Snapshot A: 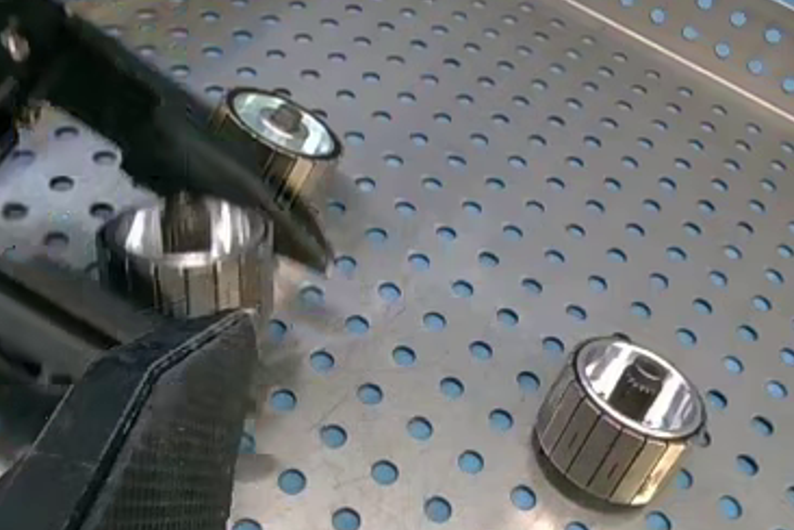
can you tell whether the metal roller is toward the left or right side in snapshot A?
right
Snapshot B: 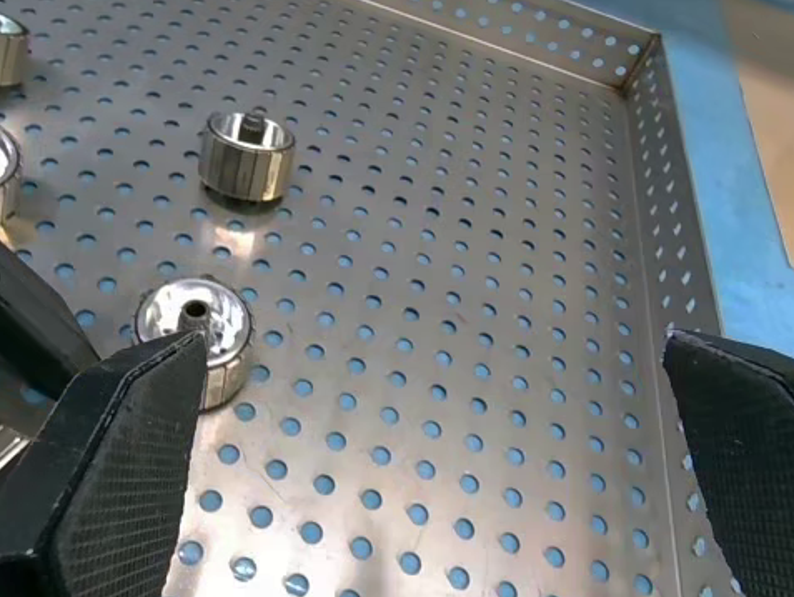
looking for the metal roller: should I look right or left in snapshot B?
left
